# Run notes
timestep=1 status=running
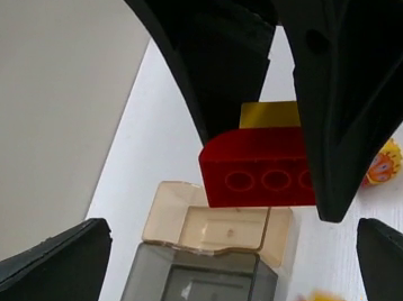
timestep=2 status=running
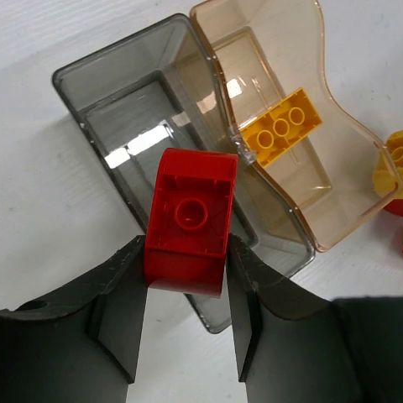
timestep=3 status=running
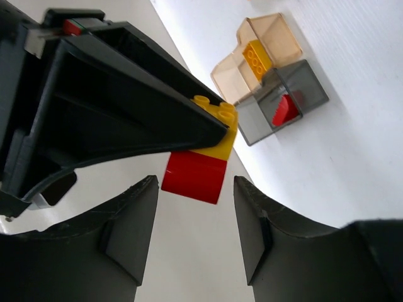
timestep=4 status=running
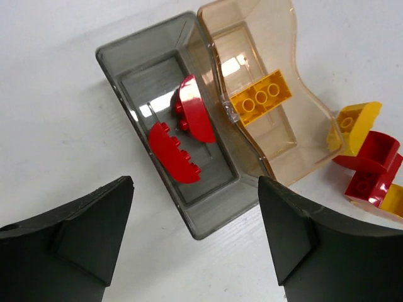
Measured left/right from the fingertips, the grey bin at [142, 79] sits 53 mm to the left.
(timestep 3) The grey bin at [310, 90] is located 307 mm from the end effector's fingertips.
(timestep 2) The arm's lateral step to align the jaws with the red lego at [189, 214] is 2 mm to the right.
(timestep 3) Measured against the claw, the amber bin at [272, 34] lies right.
